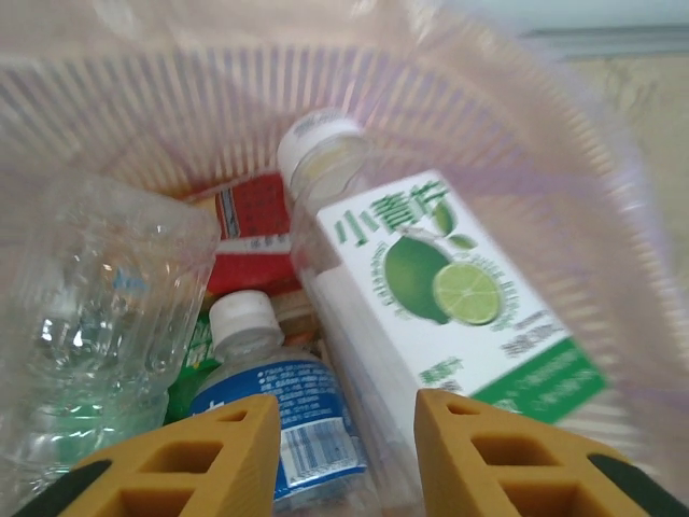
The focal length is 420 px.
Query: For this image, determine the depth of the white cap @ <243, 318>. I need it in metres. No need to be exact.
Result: 0.19 m.
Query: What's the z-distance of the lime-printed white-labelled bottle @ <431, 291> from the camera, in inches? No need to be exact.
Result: 5 in.
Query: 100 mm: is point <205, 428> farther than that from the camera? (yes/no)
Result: No.
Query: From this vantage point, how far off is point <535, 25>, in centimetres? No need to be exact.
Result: 61 cm.
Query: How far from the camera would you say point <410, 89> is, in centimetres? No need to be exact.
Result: 16 cm.
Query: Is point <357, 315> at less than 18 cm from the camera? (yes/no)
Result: Yes.
